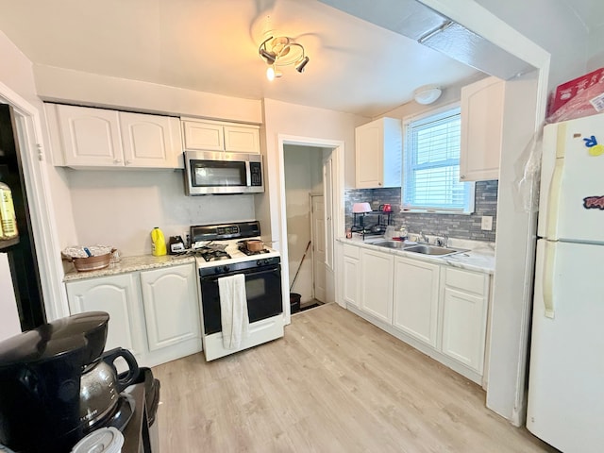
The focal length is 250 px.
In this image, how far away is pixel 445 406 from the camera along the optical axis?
1709 millimetres

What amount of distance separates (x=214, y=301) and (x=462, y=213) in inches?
95.9

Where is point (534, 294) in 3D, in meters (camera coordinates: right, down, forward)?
(1.27, 0.37, 1.38)

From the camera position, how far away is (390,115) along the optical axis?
306cm

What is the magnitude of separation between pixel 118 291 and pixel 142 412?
5.46 ft

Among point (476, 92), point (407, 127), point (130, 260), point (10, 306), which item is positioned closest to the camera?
point (10, 306)

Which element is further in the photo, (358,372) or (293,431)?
(358,372)

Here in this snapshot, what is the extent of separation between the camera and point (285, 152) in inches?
144

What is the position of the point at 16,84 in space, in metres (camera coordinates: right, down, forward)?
(-1.79, -0.89, 1.58)

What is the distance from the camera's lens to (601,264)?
1.15 metres

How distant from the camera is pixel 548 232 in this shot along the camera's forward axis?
50.4 inches

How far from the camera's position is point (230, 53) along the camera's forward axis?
175 centimetres

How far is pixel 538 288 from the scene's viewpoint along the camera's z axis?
1.35 m

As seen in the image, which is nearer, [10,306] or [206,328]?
[10,306]

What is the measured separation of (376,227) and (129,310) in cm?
275

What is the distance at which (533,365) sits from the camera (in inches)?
54.9

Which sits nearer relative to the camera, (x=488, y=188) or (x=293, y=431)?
(x=293, y=431)

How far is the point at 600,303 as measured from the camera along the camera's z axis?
117 centimetres

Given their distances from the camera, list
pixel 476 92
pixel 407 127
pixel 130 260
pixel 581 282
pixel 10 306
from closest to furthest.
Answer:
pixel 10 306 → pixel 581 282 → pixel 476 92 → pixel 130 260 → pixel 407 127

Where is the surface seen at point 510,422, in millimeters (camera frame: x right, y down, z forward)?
(1292, 1216, 1563)

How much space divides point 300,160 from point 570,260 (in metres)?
3.08

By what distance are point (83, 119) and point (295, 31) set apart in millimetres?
1801

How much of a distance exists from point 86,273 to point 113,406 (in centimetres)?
171
